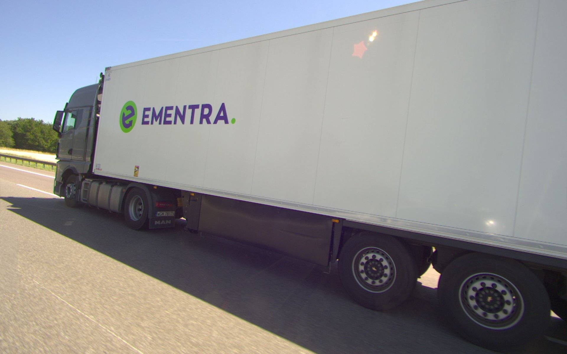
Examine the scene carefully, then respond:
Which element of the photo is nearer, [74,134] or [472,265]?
[472,265]

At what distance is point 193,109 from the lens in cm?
598

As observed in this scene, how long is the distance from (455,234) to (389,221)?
740 millimetres

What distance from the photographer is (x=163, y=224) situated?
6.60 meters

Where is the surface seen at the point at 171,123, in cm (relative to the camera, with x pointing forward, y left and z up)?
(632, 245, 129)

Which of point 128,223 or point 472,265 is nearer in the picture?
point 472,265

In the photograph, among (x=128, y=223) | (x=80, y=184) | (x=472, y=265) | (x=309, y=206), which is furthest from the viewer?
(x=80, y=184)

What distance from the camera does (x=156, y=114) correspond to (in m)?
6.66

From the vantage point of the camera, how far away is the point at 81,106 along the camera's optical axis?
352 inches

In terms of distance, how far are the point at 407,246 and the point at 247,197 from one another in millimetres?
2617

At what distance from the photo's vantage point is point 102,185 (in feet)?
26.0

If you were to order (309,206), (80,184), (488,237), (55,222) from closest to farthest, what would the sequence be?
(488,237), (309,206), (55,222), (80,184)

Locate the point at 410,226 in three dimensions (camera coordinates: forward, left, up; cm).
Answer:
(364, -156, -50)

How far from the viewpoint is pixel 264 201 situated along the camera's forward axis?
4.85 m

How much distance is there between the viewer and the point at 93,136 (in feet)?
27.2

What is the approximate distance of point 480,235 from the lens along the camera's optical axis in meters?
3.25

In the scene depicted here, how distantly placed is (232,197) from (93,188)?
17.0 feet

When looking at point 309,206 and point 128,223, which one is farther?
point 128,223

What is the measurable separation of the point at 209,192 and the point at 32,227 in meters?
3.78

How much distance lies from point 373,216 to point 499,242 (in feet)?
4.51

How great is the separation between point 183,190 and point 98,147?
3958 mm

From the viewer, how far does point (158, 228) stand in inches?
253

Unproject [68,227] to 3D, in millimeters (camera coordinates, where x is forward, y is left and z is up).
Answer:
(6403, 4749, -895)
